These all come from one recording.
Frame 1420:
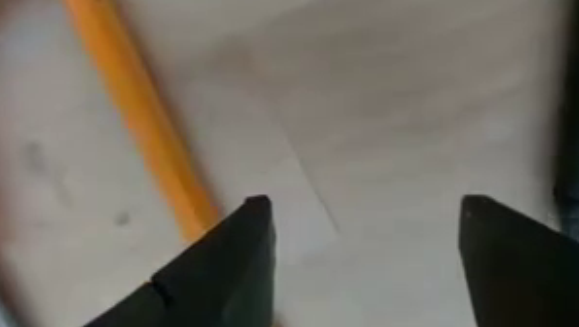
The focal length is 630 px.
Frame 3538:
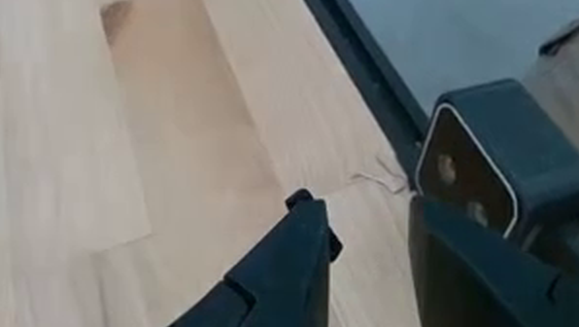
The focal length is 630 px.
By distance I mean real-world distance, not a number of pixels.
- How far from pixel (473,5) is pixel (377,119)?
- Approximately 129 cm.
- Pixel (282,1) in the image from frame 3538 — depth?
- Approximately 29 cm.
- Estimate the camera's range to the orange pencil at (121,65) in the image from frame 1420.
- Approximately 10 cm.
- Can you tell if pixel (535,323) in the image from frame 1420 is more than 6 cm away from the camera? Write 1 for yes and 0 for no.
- 1
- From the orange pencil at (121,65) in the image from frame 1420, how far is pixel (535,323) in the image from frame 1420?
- Approximately 7 cm.
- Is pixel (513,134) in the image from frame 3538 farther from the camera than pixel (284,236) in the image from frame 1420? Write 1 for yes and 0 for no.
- 1
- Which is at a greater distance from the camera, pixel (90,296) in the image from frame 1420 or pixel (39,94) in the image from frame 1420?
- Pixel (90,296) in the image from frame 1420.
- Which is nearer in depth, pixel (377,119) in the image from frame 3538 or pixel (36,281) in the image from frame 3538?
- Pixel (36,281) in the image from frame 3538.
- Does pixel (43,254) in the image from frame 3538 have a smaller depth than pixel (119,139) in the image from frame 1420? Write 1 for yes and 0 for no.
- 0
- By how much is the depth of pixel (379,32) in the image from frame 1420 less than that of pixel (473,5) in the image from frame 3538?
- 131 cm.
